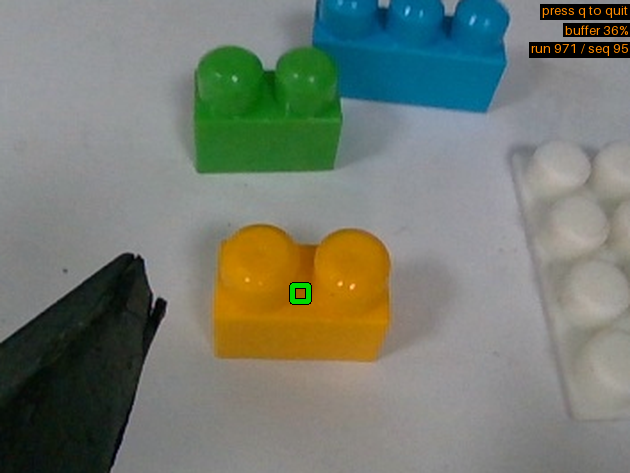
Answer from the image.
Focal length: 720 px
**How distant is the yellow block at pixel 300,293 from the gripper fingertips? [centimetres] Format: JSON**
{"estimate_cm": 16}

